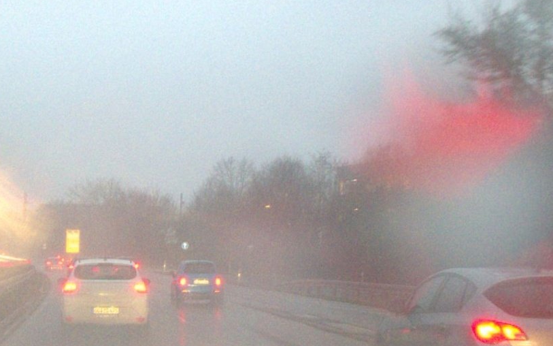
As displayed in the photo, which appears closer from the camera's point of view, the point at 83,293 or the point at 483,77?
the point at 83,293

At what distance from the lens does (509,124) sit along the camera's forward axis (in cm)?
3192

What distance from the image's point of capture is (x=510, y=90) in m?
29.2

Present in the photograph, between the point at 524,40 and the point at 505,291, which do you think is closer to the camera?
the point at 505,291

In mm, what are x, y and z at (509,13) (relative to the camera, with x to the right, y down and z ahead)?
(5973, -3899, 29797)

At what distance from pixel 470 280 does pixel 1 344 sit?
11.9 meters

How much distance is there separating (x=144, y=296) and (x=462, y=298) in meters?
11.4

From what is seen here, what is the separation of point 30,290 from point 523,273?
12220 mm

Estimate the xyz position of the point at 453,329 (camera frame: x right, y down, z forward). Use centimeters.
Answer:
(149, 128, 953)

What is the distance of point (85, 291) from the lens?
19862mm

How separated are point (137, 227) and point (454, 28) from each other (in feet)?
44.7

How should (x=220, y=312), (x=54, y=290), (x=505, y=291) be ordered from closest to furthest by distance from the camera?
(x=505, y=291) → (x=54, y=290) → (x=220, y=312)

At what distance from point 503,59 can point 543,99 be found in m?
4.60

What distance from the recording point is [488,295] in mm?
9552

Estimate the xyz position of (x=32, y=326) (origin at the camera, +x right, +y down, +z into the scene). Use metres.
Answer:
(-4.43, 2.66, 19.58)

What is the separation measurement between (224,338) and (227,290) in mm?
1515

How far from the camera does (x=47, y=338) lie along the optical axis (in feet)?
64.1

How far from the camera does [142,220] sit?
20.0 m

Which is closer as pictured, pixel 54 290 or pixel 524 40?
pixel 54 290

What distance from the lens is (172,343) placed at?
786 inches

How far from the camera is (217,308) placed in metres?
36.3

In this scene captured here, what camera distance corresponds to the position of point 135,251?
19967mm

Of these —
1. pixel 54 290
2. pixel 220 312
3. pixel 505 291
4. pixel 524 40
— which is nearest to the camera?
pixel 505 291
